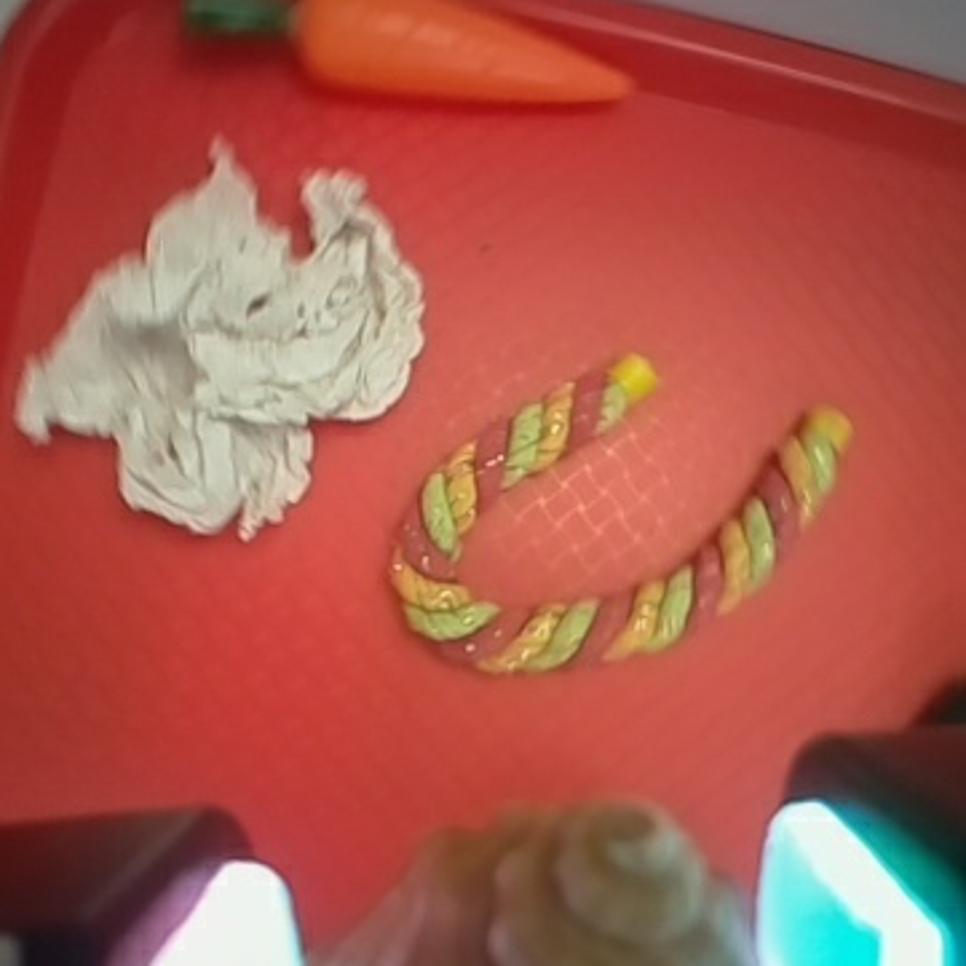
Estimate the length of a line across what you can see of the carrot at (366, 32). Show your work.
Physical size ≈ 11.6 cm
Opposite edges: (185, 7), (614, 68)
Size in the image = √((614 − 185)² + (68 − 7)²) = 433 px
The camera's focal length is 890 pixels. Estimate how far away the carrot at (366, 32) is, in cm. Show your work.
Depth = focal length × physical size / size in the image = 890 × 11.6 / 433 = 23.8 cm
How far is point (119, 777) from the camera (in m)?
0.24
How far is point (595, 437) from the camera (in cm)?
24.7
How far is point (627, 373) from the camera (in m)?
0.24
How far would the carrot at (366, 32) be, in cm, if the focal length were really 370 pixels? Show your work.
Depth = focal length × physical size / size in the image = 370 × 11.6 / 433 = 9.9 cm
